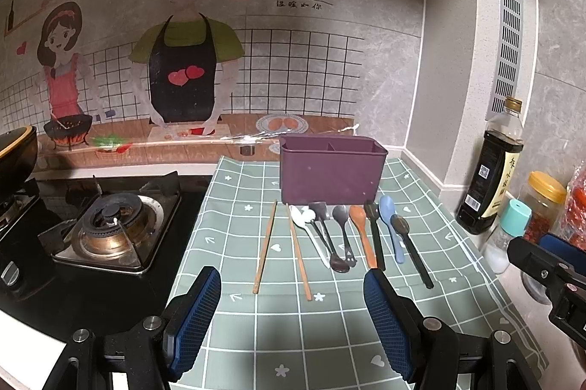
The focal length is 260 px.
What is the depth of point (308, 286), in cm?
31.7
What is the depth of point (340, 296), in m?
0.30
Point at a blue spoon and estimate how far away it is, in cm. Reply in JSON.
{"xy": [386, 205], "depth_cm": 45.5}
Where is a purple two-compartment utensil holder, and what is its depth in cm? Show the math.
Location: (331, 169)
Opposite edges: (279, 169), (382, 169)
Apparent size = 382 - 279 = 103 px
Physical size ≈ 18.3 cm
Distance from the camera = focal length * physical size / apparent size = 260 * 18.3 / 103 = 46.2 cm
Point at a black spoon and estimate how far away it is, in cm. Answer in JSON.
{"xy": [400, 225], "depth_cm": 42.4}
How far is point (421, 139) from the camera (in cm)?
54.5
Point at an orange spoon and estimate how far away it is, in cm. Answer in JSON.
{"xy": [357, 215], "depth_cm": 44.3}
